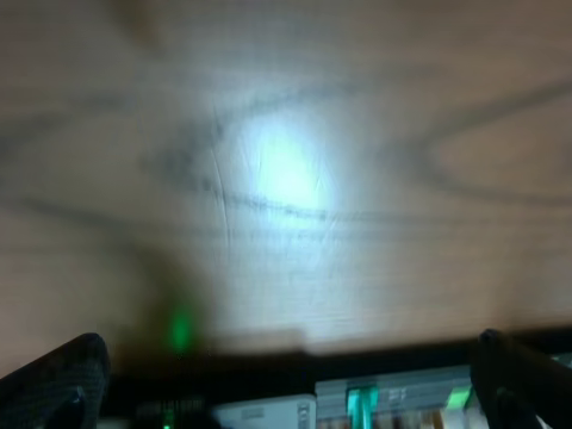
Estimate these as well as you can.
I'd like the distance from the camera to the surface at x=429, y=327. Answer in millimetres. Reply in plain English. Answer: It's 272 millimeters away.
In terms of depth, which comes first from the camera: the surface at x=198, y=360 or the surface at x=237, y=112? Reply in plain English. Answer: Looks like the surface at x=237, y=112.
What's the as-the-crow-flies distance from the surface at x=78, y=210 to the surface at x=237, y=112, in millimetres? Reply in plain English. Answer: Just about 93 millimeters.
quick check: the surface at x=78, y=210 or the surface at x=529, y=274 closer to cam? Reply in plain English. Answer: Going with the surface at x=78, y=210.
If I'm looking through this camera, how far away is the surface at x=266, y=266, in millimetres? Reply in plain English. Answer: About 222 millimeters from the camera.
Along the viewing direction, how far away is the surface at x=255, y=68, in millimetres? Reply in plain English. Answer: 157 millimeters or so.
